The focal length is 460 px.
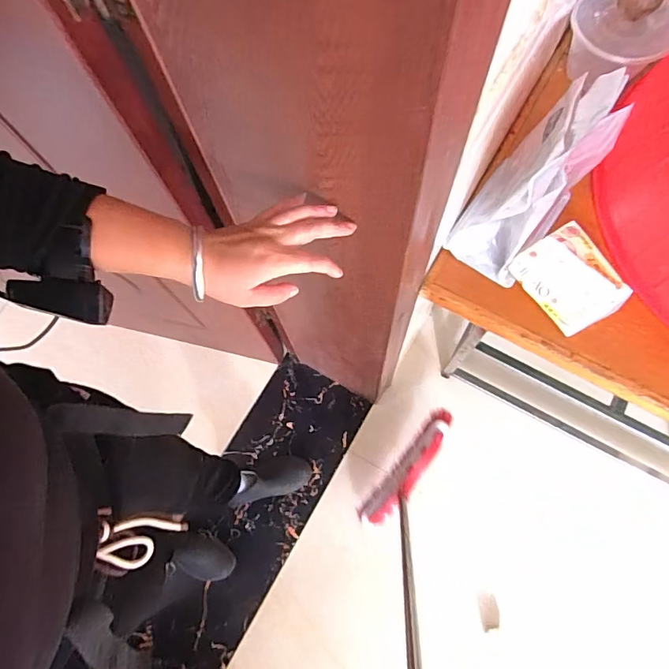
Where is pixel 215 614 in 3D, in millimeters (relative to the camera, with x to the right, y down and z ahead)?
(-285, 674, 1115)

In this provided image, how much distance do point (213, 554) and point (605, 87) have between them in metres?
1.183

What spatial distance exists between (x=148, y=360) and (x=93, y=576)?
36.27 inches

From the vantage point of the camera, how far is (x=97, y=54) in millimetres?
392

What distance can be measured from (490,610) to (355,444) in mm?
476

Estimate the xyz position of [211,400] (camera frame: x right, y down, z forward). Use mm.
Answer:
(-333, 178, 1252)

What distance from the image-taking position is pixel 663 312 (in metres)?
0.598

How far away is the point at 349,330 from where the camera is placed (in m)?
0.768

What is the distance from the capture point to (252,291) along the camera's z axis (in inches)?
16.43

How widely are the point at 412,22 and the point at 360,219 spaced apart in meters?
0.212

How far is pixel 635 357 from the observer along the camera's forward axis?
0.589 m

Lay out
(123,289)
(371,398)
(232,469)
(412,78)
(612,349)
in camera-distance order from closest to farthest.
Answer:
(412,78)
(612,349)
(123,289)
(232,469)
(371,398)

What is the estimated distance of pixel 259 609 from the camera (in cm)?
115.1

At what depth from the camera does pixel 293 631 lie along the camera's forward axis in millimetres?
1134

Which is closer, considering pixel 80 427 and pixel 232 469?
pixel 80 427

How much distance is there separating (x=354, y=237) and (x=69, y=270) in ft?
0.857

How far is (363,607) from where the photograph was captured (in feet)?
3.632

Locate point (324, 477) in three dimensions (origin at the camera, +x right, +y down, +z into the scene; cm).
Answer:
(-2.5, 36.8, 119.4)

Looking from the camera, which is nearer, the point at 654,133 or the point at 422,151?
the point at 422,151

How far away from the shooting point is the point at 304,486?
46.67 inches

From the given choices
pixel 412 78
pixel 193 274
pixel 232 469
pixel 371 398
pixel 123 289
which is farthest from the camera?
pixel 371 398

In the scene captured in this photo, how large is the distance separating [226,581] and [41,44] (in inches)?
44.59

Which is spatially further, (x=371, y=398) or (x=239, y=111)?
(x=371, y=398)
